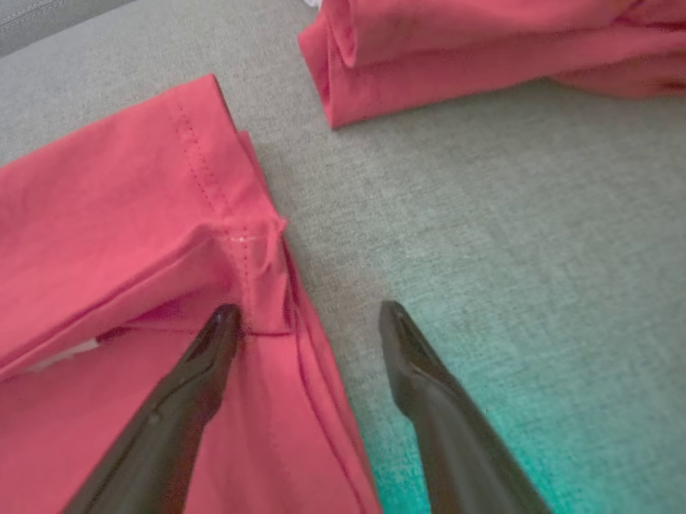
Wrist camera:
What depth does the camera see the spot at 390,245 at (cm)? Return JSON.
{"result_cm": 11}
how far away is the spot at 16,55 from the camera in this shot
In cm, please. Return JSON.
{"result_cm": 21}
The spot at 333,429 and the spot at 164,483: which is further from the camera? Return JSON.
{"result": "spot at 333,429"}
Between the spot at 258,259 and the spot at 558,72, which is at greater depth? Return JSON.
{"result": "spot at 558,72"}
